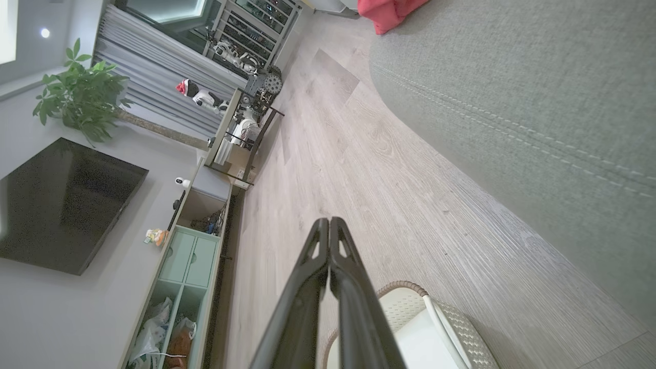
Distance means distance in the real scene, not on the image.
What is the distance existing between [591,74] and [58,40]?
4633 mm

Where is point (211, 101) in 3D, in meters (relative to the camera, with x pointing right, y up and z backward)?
(-1.472, 1.051, -3.230)

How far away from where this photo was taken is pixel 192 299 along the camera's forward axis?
5.263ft

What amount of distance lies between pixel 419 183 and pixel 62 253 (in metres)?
2.24

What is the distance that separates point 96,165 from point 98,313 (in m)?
1.46

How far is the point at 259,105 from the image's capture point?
3.54 metres

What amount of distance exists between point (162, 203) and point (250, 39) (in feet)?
8.42

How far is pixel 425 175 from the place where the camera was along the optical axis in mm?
696

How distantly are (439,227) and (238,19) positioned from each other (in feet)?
13.06

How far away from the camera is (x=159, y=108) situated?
351.5cm

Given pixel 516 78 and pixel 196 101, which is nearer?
pixel 516 78

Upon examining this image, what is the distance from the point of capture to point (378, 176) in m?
0.87

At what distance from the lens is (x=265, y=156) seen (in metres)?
2.49

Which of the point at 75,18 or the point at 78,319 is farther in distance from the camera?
the point at 75,18

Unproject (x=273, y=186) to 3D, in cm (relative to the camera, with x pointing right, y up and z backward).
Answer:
(-39.1, -1.7, -186.9)

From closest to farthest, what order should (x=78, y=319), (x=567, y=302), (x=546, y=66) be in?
(x=546, y=66), (x=567, y=302), (x=78, y=319)

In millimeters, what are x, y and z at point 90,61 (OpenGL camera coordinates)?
(-3009, 1560, -3131)

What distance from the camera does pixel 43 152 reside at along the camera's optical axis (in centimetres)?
216.1

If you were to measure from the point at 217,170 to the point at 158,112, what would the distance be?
2.00 metres

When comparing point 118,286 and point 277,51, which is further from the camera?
point 277,51

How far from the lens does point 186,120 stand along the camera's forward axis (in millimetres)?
3619

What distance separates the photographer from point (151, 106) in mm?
3491

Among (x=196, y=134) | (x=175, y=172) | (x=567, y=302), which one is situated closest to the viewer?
(x=567, y=302)
